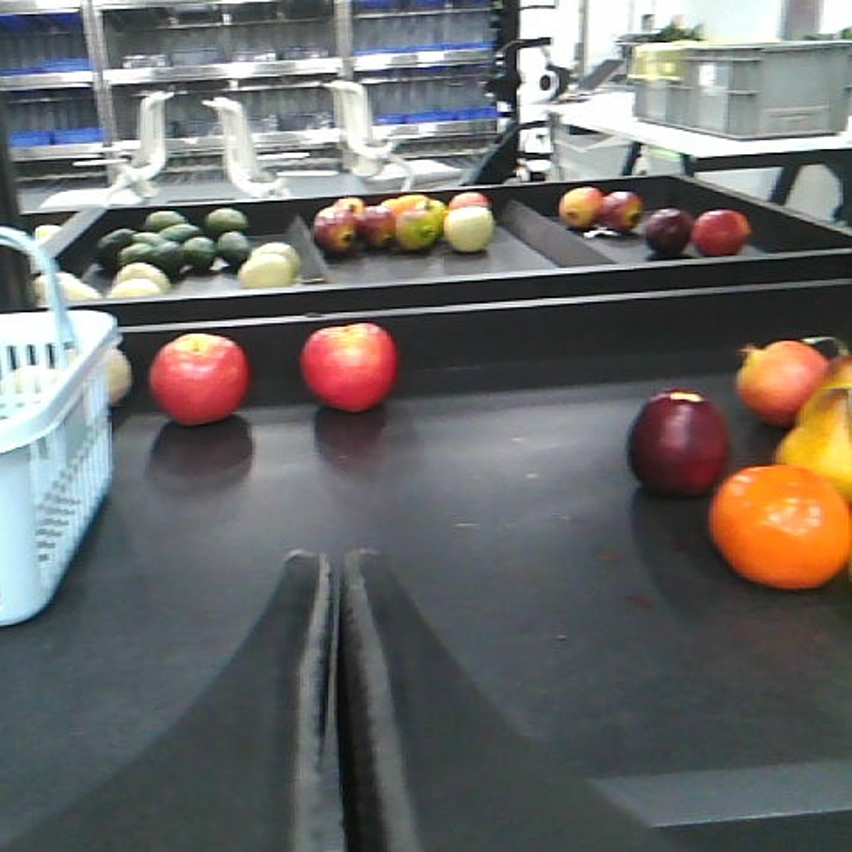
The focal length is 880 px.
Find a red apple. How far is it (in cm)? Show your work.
Location: (719, 235)
Opposite edges: (693, 232), (749, 232)
Apparent span = 749 - 693 = 56 px
Physical span ≈ 8.1 cm
Depth = focal length * physical span / apparent span = 880 * 8.1 / 56 = 127.3 cm
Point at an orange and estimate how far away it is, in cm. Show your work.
Location: (783, 528)
Opposite edges: (782, 465), (782, 588)
Apparent span = 588 - 465 = 123 px
Physical span ≈ 8.2 cm
Depth = focal length * physical span / apparent span = 880 * 8.2 / 123 = 58.7 cm
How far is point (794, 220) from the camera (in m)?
1.314
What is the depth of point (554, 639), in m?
0.544
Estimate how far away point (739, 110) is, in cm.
217.6
